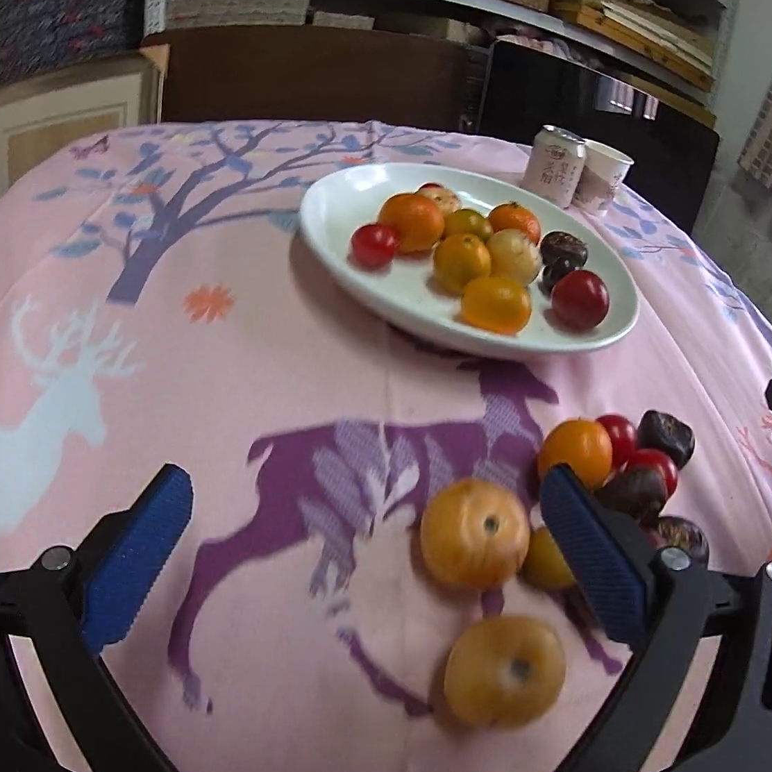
Which image half, left or right, should the arm drop a lid in so it is on the other side from the red plum near (580, 298)?
left
After turning the printed photo 180 degrees, which side of the small red tomato near (373, 243) is the red plum near (580, 298) on, left or right?
left
